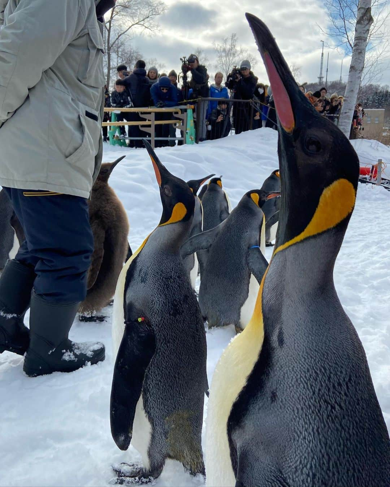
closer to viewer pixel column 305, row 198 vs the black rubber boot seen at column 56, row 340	pixel column 305, row 198
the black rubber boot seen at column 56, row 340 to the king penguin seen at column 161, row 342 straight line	42cm
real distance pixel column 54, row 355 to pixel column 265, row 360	77cm
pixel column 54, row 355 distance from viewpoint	204cm
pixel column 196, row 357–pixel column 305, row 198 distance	58cm
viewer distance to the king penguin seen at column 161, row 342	181cm
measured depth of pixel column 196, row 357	183cm
